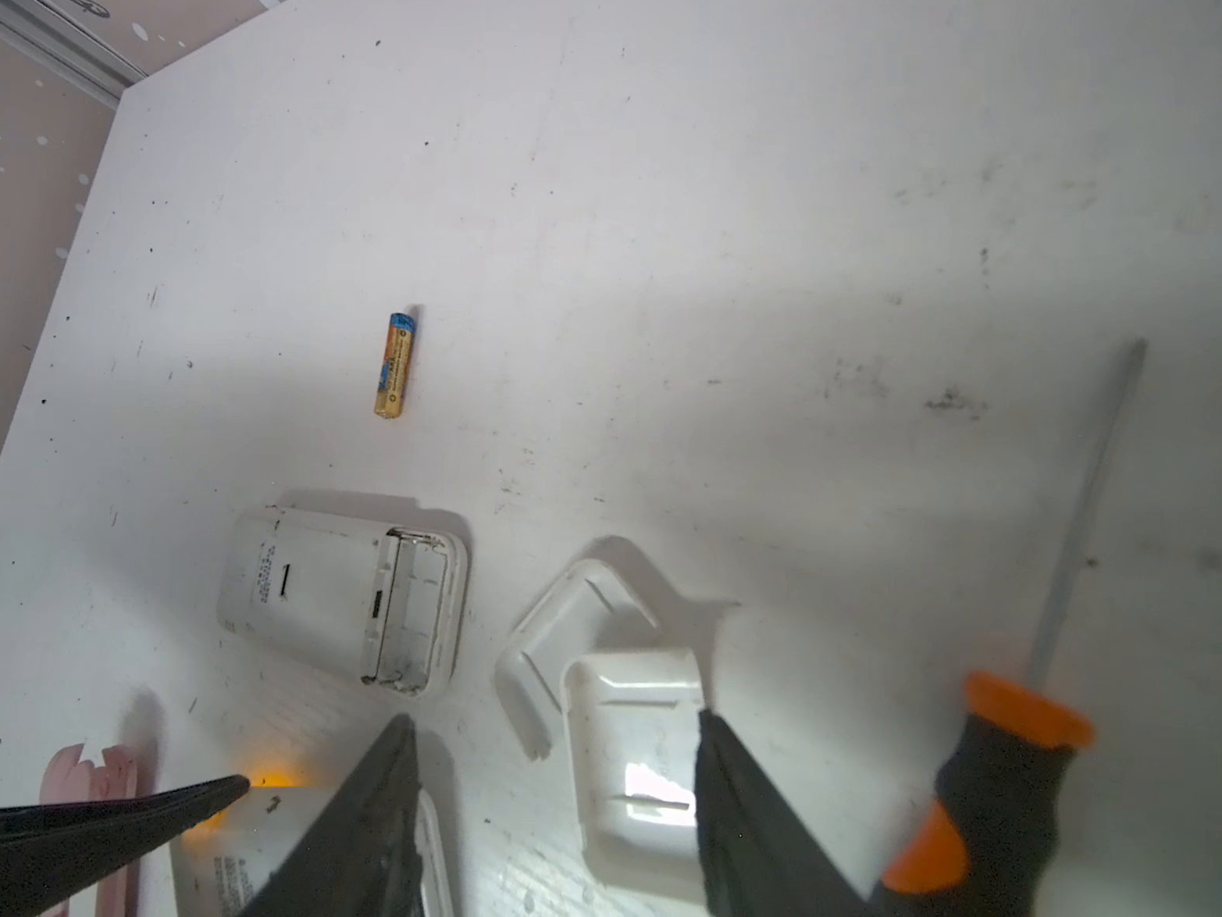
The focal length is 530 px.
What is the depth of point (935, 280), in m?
0.135
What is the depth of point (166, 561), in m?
0.299
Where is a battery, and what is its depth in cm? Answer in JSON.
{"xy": [400, 322], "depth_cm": 22.6}
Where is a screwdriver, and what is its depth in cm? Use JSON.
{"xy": [968, 869], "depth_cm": 9.6}
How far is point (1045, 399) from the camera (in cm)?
11.9
